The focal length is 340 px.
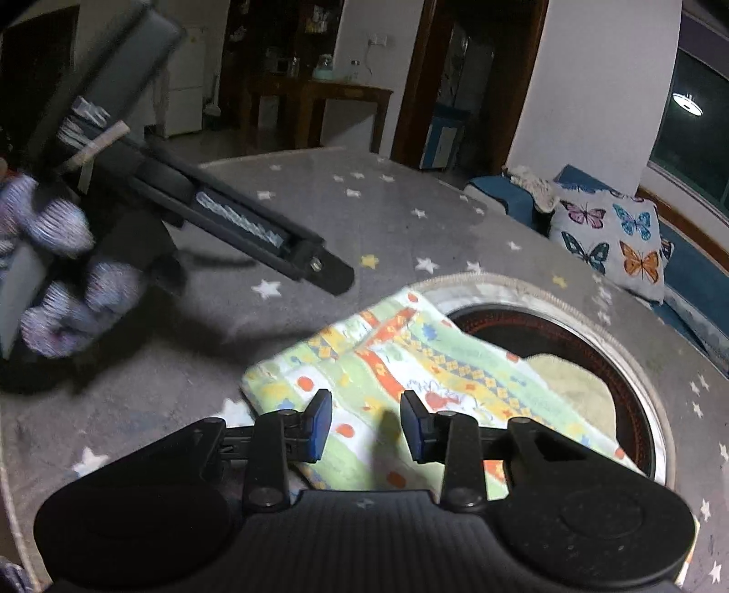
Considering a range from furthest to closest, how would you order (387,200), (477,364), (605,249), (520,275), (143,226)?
(605,249) > (387,200) > (520,275) > (477,364) > (143,226)

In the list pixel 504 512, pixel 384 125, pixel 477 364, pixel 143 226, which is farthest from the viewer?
pixel 384 125

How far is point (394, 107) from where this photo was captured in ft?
7.001

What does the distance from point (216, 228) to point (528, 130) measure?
2.059 metres

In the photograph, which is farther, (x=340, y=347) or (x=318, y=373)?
(x=340, y=347)

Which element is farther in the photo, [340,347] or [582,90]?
[582,90]

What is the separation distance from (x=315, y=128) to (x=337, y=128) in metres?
0.223

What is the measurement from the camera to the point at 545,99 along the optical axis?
4.650 feet

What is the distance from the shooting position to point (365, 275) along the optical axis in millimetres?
307

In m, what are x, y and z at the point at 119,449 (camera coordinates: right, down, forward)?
(-0.135, 0.074, 0.140)

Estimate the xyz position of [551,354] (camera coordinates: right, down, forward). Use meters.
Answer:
(0.170, 0.035, 0.272)

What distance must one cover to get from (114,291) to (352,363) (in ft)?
0.450

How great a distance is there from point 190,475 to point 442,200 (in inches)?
20.77

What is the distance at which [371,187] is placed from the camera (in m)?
0.497

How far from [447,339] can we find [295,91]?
208.9cm

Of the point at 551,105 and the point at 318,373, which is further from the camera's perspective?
the point at 551,105

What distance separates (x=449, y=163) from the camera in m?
3.305

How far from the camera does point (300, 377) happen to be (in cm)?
19.0

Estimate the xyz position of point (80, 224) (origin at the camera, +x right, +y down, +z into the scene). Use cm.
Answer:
(-11.4, -3.7, 9.7)

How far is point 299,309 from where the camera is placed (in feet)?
0.837

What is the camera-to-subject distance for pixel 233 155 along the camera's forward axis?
2.742m

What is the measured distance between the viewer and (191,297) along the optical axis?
0.242 metres

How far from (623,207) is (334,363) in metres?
1.610
